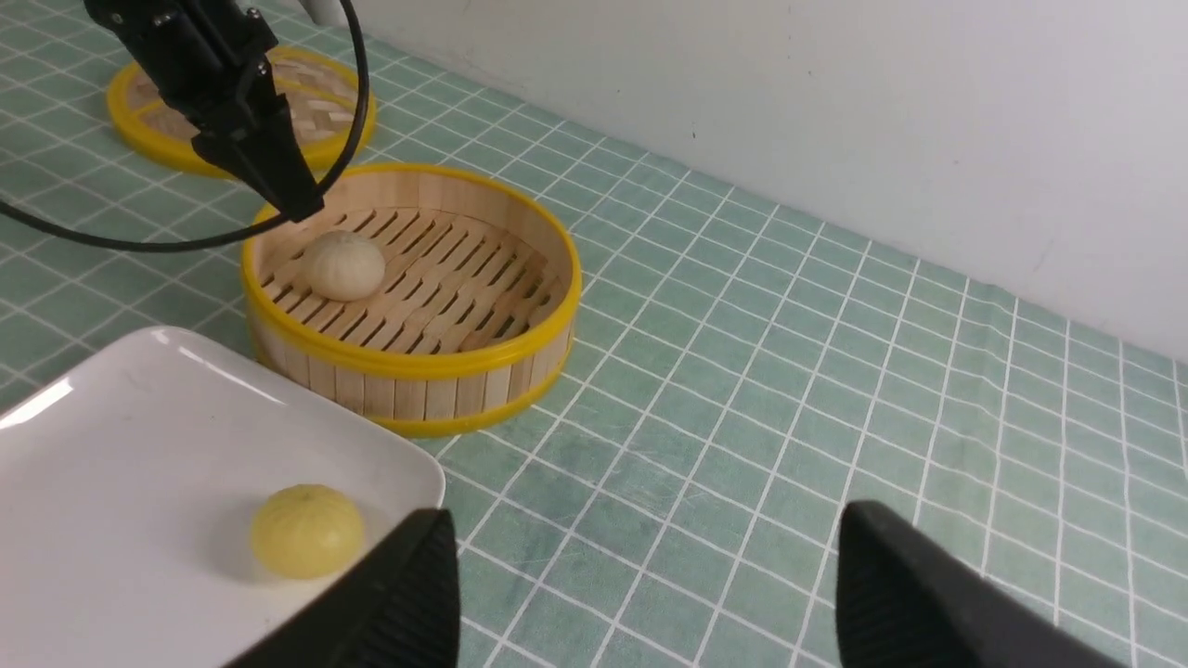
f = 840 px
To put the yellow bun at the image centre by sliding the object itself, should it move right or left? right
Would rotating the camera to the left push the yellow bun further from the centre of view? no
